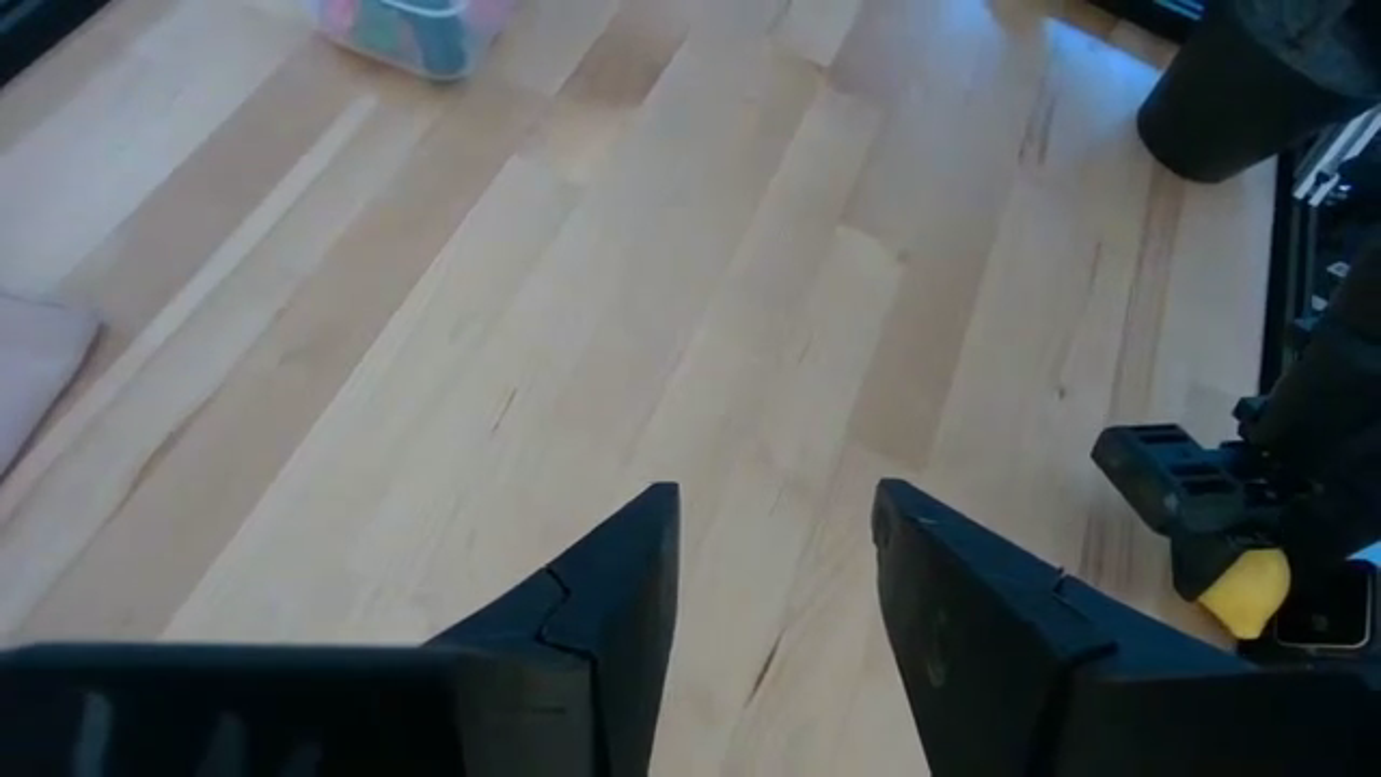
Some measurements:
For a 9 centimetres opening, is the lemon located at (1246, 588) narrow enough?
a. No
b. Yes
b.

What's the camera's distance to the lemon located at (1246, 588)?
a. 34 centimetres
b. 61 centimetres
a.

